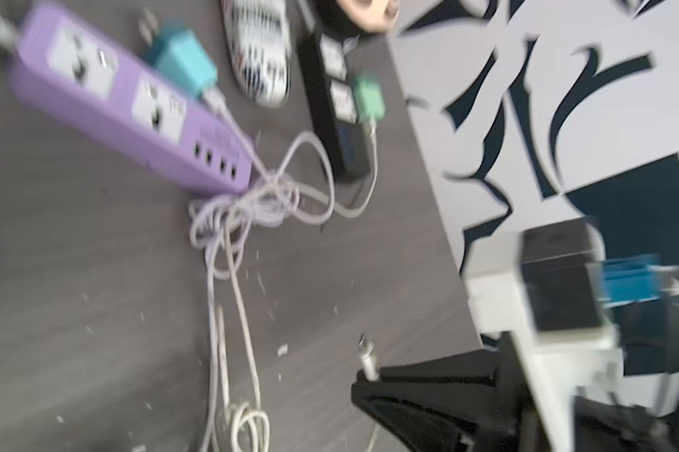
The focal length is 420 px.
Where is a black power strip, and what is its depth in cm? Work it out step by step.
Pixel: (320, 51)
Edges: (317, 33), (351, 180)
Span in pixels = sqrt((351 - 317)^2 + (180 - 33)^2) = 151 px
True span: about 15.8 cm
Depth = focal length * true span / span in pixels = 420 * 15.8 / 151 = 43.9 cm
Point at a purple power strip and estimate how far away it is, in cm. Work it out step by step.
Pixel: (75, 74)
Edges: (111, 148), (153, 70)
Span in pixels = sqrt((153 - 111)^2 + (148 - 70)^2) = 89 px
True span: about 5.8 cm
Depth = focal length * true span / span in pixels = 420 * 5.8 / 89 = 27.4 cm
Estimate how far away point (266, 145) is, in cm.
40.6
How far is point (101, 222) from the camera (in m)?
0.276
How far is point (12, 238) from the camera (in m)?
0.238
